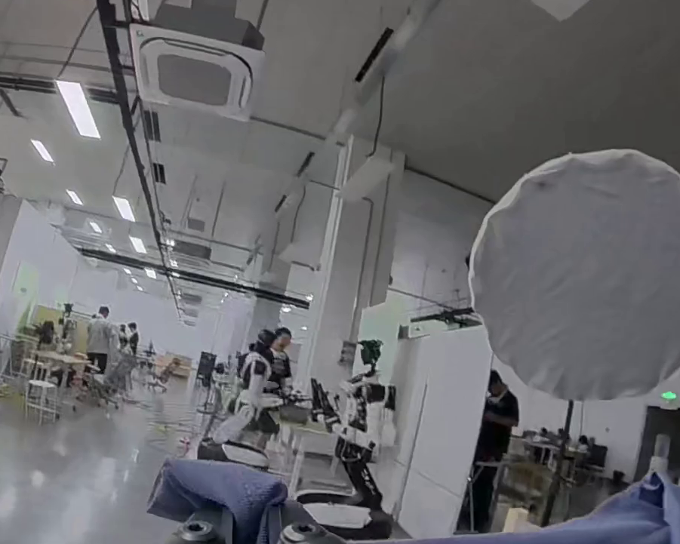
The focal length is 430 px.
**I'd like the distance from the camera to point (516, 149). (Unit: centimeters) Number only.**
633.4

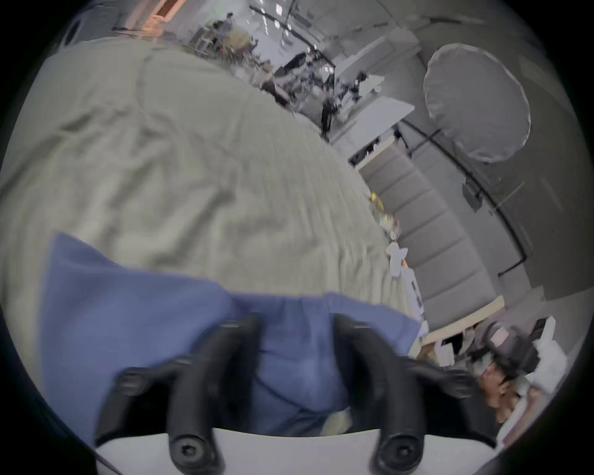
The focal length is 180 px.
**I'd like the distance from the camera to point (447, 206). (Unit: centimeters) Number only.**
63.6

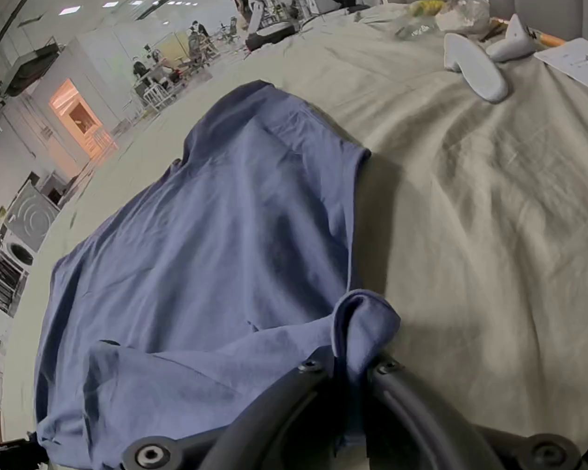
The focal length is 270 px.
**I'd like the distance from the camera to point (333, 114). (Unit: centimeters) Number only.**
28.2

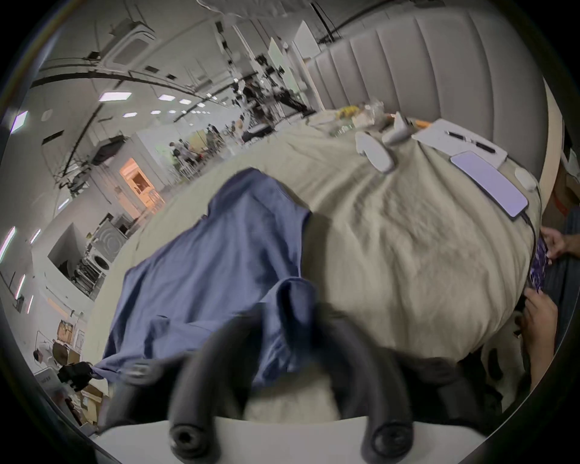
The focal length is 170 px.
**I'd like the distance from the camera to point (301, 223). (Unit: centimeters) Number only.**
21.8

